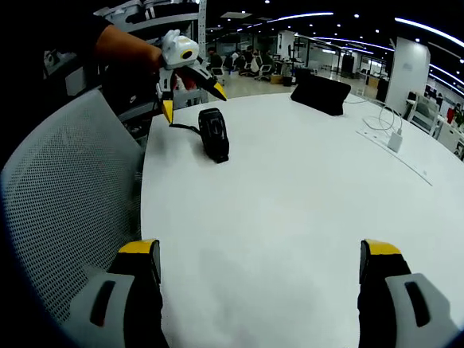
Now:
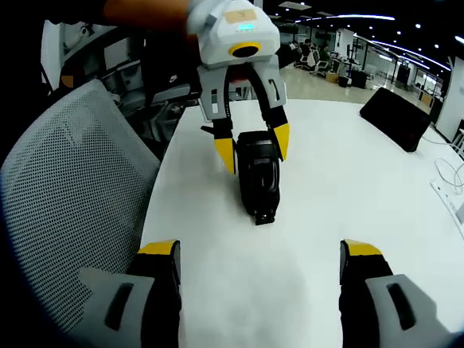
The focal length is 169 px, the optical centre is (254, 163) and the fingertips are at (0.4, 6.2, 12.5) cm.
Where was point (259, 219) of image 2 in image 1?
[218, 159]
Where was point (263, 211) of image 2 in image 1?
[220, 152]
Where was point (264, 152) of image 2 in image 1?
[215, 115]
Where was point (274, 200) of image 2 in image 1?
[225, 144]
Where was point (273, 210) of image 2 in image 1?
[226, 151]
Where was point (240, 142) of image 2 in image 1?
[200, 114]
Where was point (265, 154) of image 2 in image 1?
[215, 116]
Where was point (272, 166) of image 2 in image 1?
[220, 123]
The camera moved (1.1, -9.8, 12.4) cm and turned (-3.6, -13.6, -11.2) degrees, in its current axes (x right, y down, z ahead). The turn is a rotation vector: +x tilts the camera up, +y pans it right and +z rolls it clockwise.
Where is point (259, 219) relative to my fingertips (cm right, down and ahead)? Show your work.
Match in image 1: (218, 159)
Lens distortion: small
Without the rotation = (218, 159) rotated by (3.6, 13.6, 11.2) degrees = (261, 146)
Shift in y = 146 - 219 = -73 px
Pixels from centre = 146 - 163 = -17 px
Depth = (focal length * move down - pixels from centre * move ahead) / shift = (169 * (-9.8) - (-17) * 12.4) / (-73) = (-1656.2 - (-210.8)) / (-73) = -1445.4 / (-73) = 19.8 cm
Right of the camera ~ 0.6 cm
Down from the camera ~ 6.8 cm
From the fingertips = (right, down, depth) - fingertips = (0.6, 6.8, 19.8) - (0.4, 6.2, 12.5) = (0.2, 0.6, 7.3) cm
Between the fingers? no
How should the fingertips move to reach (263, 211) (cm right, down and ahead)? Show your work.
Match in image 1: (220, 152)
Lens distortion: small
Without the rotation = (220, 152) rotated by (3.6, 13.6, 11.2) degrees = (264, 139)
Shift in y = 139 - 211 = -72 px
Pixels from centre = 139 - 163 = -24 px
Depth = (focal length * move down - pixels from centre * move ahead) / shift = (169 * (-9.8) - (-24) * 12.4) / (-72) = (-1656.2 - (-297.6)) / (-72) = -1358.6 / (-72) = 18.9 cm
Right of the camera = (x - centre x) * depth / focal length = (263 - 254) * 18.9 / 169 = 1.0 cm
Down from the camera = (y - centre y) * depth / focal length = (211 - 163) * 18.9 / 169 = 5.4 cm
From the fingertips = (right, down, depth) - fingertips = (1.0, 5.4, 18.9) - (0.4, 6.2, 12.5) = (0.6, -0.8, 6.4) cm
Between the fingers? no
